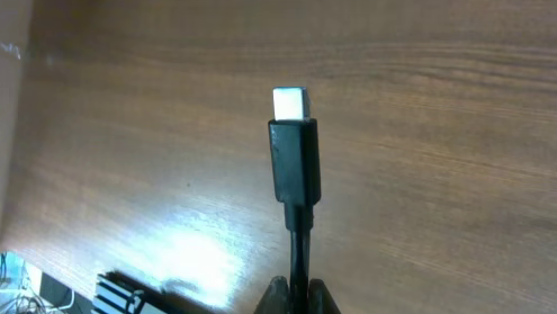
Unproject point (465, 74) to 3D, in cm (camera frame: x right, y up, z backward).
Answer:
(17.2, 7.6, -32.5)

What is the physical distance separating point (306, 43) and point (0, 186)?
711mm

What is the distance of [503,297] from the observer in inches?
11.63

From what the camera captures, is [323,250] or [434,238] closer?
[434,238]

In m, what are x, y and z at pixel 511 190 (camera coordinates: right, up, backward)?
(0.200, -0.029, -0.298)

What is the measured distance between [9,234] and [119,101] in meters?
0.398

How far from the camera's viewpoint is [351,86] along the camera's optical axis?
384 mm

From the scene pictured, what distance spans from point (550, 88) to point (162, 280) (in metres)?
0.502

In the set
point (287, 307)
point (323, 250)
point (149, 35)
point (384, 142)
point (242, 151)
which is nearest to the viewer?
point (287, 307)

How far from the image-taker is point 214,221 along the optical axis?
47.1 centimetres

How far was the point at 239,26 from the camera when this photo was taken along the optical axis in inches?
18.63

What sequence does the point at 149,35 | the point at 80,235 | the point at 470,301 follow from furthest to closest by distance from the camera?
the point at 80,235
the point at 149,35
the point at 470,301

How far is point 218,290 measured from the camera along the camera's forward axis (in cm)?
46.0

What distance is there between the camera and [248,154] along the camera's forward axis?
1.477 ft

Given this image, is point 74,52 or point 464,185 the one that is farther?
point 74,52

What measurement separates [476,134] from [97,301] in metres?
0.554

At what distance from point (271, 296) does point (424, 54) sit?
1.080ft

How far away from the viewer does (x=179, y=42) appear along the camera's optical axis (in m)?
0.529

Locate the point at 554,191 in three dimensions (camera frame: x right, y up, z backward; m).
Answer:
(0.226, -0.029, -0.282)

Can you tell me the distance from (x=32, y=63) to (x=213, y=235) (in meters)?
0.559

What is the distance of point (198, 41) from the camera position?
1.671 ft

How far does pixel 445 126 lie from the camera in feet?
1.086

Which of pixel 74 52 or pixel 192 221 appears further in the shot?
pixel 74 52
